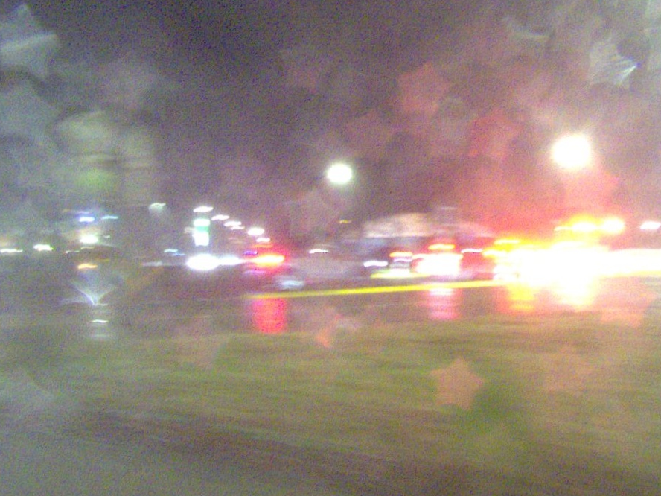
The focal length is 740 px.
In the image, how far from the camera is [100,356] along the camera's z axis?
902 centimetres

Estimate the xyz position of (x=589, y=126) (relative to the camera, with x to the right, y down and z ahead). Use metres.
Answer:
(4.62, -2.10, 13.02)

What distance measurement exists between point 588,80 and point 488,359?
23.0 ft

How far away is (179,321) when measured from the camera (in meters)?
15.1

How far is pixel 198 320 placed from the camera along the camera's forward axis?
1529 cm

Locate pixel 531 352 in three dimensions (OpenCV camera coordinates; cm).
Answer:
(231, 116, 838)

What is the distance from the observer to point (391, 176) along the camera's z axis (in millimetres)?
48108

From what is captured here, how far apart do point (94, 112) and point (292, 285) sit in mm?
14305

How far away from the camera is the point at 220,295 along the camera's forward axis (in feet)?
73.2

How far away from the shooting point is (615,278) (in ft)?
113

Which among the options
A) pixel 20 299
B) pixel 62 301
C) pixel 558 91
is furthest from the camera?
pixel 20 299

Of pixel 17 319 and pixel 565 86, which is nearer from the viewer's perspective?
pixel 565 86

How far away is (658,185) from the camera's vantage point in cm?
4314

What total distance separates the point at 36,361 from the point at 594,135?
9722 mm

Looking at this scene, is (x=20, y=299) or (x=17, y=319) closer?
(x=17, y=319)

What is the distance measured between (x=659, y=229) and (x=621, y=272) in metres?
3.97

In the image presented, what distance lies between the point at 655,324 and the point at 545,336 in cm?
209

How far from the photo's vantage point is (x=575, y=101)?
13.2 m

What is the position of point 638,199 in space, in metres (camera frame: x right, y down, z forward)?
(18.43, -2.86, 43.58)

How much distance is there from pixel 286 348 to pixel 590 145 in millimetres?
7109

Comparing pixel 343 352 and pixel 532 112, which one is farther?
pixel 532 112

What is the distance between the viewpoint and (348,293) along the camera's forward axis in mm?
21725

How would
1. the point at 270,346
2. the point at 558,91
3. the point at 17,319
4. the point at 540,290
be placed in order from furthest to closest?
1. the point at 540,290
2. the point at 17,319
3. the point at 558,91
4. the point at 270,346
